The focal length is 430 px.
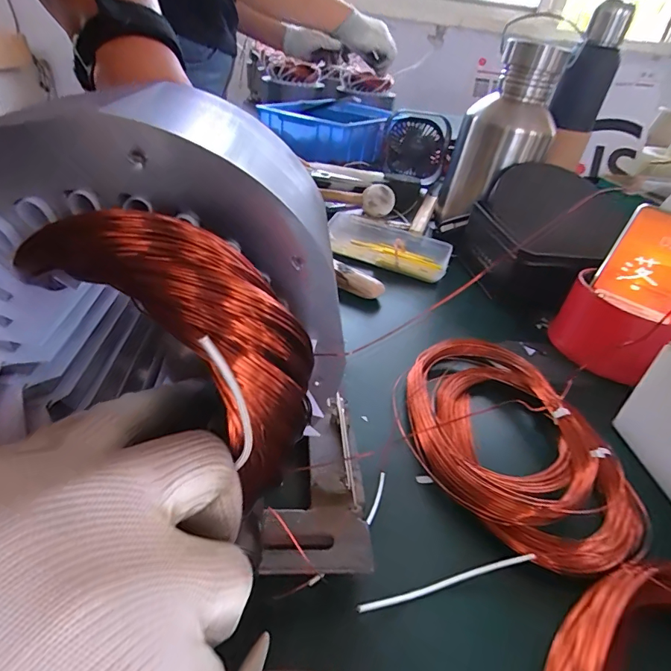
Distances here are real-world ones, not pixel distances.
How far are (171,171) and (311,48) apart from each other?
1.123 m

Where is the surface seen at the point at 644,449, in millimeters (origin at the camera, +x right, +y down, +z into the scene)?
(223, 82, 307)

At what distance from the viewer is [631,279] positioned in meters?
0.414

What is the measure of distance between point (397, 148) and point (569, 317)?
1.792 feet

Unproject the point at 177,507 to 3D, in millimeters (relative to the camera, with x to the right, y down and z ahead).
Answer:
(-42, 46, 114)

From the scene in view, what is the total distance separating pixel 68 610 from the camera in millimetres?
87

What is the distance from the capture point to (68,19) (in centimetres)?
28.0

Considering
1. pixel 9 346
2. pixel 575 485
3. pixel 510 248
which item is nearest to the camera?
pixel 9 346

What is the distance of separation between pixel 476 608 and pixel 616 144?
3.006ft

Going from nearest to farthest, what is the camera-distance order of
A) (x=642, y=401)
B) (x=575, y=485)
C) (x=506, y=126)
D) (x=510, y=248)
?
1. (x=575, y=485)
2. (x=642, y=401)
3. (x=510, y=248)
4. (x=506, y=126)

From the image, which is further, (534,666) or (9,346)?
(534,666)

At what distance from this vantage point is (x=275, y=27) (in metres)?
0.990

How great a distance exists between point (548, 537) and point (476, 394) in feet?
0.429

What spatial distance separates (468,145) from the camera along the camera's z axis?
639mm

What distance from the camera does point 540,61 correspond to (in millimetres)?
527

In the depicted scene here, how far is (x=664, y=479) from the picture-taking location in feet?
0.953

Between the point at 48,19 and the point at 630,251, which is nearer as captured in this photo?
the point at 630,251

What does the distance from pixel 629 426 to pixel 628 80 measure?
777 millimetres

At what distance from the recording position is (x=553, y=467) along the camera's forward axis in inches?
10.88

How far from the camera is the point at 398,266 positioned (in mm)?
498

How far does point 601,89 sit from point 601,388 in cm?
69.6

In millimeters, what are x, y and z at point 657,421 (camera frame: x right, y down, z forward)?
(227, 61, 300)
